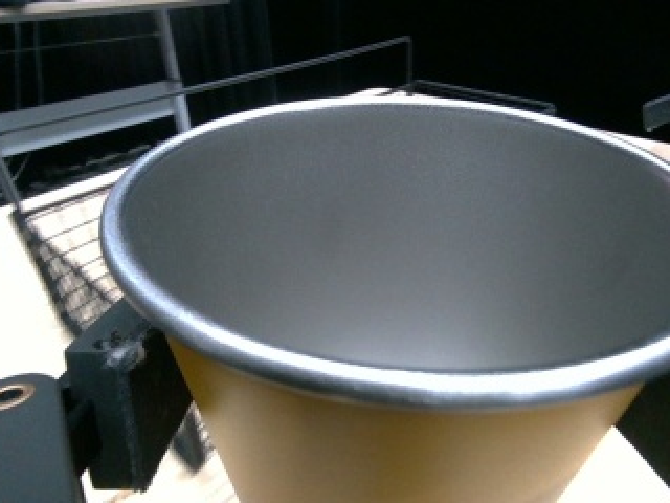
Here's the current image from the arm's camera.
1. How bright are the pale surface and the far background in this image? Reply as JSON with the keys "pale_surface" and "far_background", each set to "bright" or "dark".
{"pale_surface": "bright", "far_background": "dark"}
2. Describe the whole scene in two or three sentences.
A large cup with a yellowish outside, a grey inside and a shiny rolled metal rim fills most of the view, with a black gripper part touching its left side. Behind it are a pale surface, a black wire mesh object and a grey metal frame. The far background is very dark.
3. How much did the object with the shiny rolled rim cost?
Can't tell from the photo
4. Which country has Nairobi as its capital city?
Kenya
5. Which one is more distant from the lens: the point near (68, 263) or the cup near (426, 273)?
point near (68, 263)
